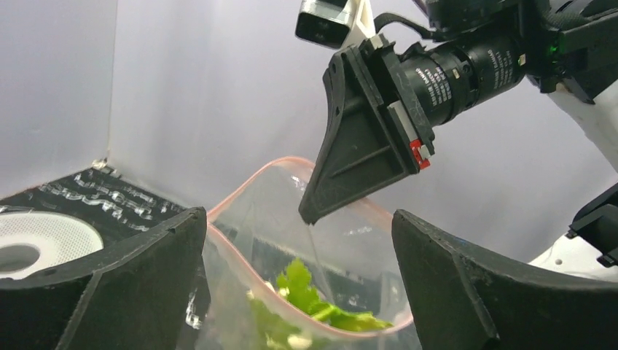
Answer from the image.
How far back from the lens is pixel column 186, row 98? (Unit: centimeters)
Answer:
69.3 centimeters
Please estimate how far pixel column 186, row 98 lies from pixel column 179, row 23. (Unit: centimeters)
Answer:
15.0 centimeters
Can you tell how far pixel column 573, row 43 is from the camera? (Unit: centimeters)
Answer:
21.5 centimeters
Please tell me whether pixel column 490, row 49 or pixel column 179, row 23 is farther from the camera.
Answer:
pixel column 179, row 23
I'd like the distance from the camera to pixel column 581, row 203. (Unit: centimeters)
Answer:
56.3 centimeters
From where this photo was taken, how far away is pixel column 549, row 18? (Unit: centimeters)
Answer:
22.0 centimeters
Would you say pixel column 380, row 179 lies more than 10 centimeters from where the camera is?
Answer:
yes
